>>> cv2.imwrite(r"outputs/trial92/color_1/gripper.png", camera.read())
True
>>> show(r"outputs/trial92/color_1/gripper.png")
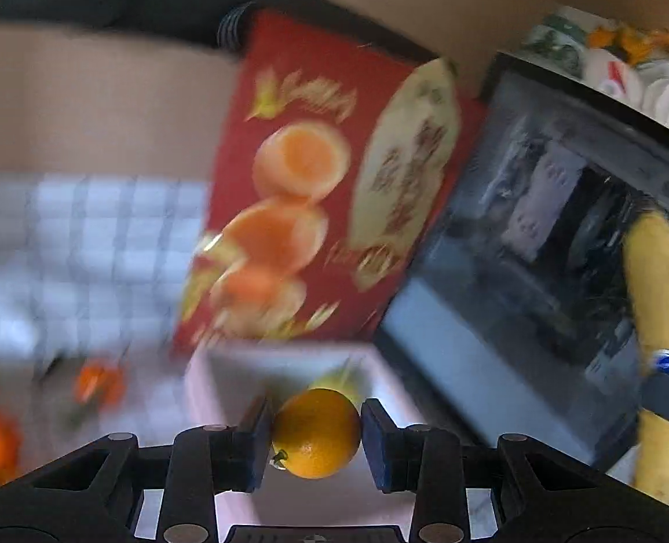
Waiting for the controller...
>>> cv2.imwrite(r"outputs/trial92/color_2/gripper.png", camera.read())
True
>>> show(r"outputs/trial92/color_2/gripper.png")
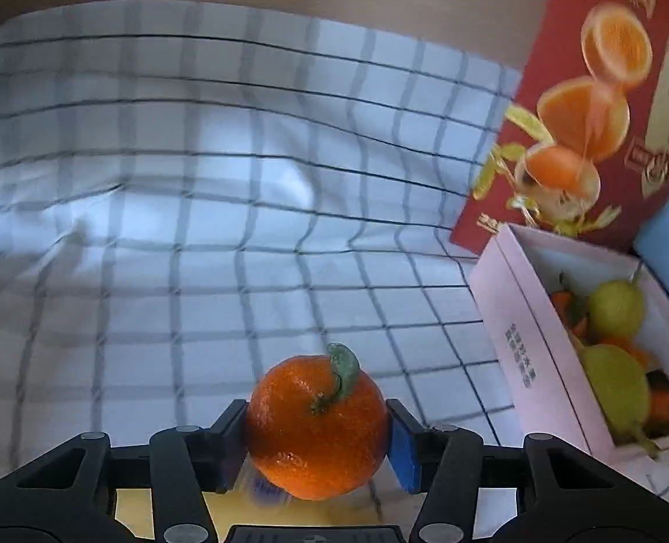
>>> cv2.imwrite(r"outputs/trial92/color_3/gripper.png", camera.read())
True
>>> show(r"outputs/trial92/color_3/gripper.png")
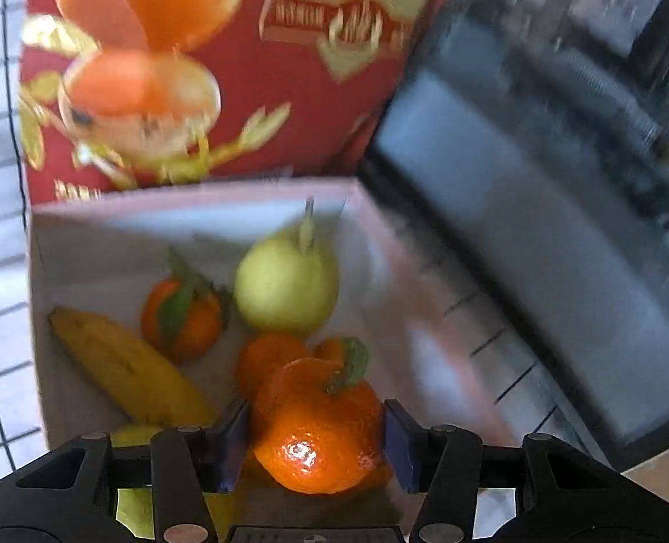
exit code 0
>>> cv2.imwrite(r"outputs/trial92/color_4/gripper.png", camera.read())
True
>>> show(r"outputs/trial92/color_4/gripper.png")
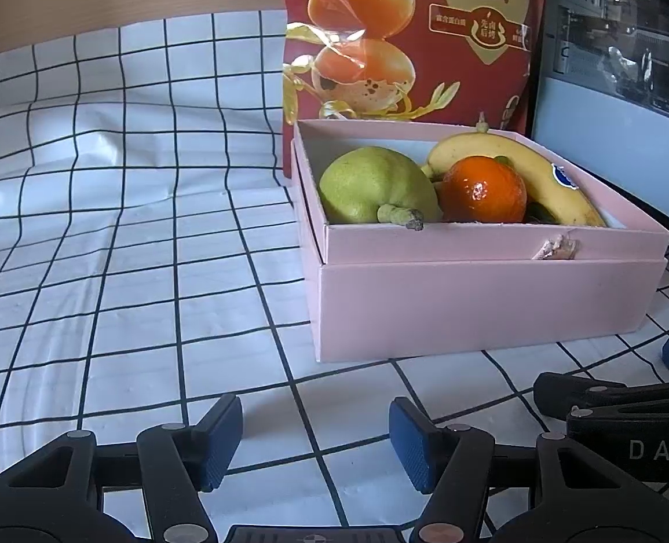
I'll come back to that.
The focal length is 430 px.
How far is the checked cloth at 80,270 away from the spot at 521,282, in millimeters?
264 millimetres

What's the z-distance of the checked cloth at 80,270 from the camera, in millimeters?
254 millimetres

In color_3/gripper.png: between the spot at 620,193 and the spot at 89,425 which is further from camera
the spot at 620,193

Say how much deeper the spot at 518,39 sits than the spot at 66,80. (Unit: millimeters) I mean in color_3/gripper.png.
128 millimetres

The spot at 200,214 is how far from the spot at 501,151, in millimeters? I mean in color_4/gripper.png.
228 millimetres

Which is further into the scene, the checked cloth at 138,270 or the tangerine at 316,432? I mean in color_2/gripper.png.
the checked cloth

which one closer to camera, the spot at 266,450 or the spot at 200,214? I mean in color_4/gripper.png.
the spot at 266,450

